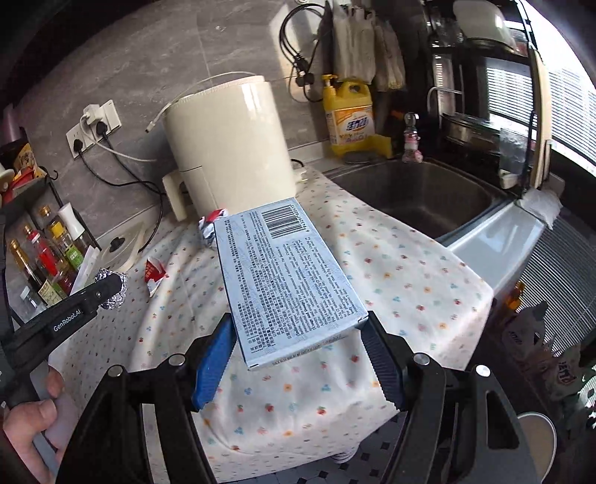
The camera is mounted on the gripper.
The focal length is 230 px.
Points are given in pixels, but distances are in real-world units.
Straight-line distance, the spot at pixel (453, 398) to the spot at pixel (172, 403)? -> 0.091 metres
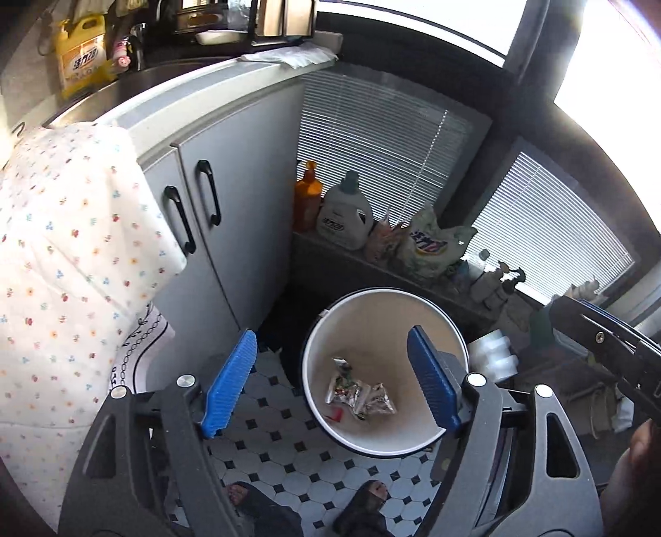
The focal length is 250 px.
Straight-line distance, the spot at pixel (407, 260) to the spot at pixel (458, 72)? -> 0.541 metres
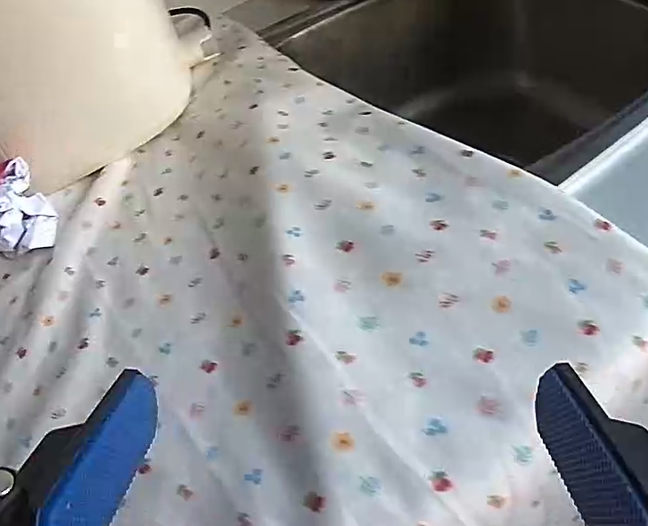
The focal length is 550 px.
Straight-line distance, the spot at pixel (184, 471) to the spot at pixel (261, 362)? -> 0.059 metres
